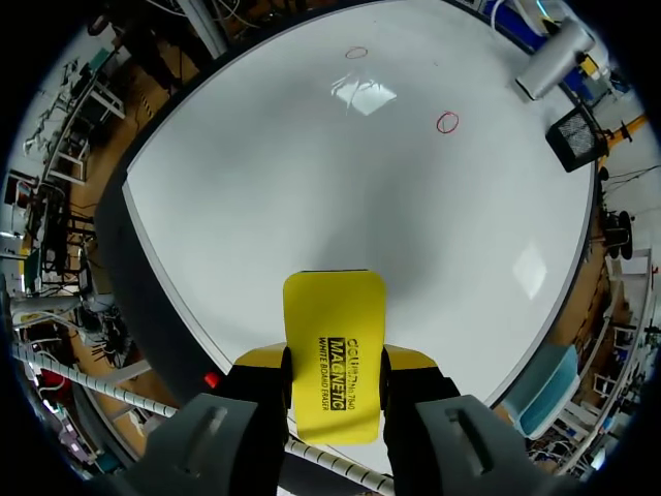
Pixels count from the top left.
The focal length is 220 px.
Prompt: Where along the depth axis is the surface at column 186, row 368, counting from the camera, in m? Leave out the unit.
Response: 0.182

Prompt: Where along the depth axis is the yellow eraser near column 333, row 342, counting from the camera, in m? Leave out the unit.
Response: 0.091

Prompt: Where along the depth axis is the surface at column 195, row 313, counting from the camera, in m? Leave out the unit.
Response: 0.185

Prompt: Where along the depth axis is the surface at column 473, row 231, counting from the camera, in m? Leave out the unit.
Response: 0.177

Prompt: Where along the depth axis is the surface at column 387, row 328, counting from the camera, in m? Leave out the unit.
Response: 0.175

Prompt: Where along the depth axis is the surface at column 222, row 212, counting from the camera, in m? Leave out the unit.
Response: 0.191

